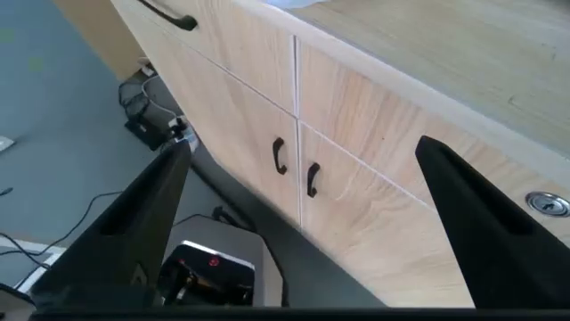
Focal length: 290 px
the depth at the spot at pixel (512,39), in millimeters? Around 196 mm.
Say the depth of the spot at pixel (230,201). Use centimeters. Somewhere near 107.6 cm.
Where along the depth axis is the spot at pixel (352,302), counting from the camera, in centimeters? Maybe 96.1 cm.
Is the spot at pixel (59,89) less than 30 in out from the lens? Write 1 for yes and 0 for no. 0
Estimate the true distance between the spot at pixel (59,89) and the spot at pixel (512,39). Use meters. That's roughly 1.651 m.
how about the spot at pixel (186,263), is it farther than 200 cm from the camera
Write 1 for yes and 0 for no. 0
